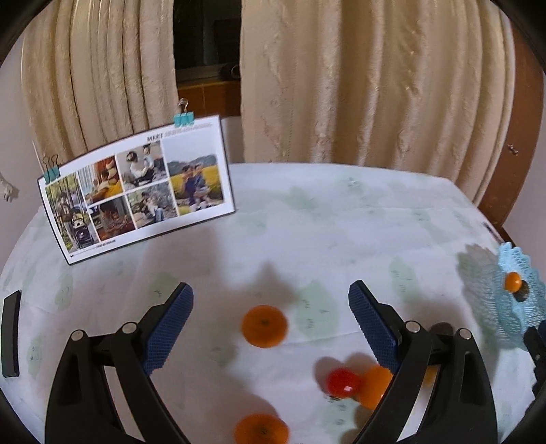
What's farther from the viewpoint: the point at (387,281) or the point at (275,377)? the point at (387,281)
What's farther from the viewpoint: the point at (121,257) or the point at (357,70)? the point at (357,70)
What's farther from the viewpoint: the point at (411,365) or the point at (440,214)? the point at (440,214)
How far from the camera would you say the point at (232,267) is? approx. 9.2 in
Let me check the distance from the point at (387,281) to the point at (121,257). approx. 13.6 in
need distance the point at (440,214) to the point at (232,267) approx. 15.7 in
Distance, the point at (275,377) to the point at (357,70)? approx. 25.7 in
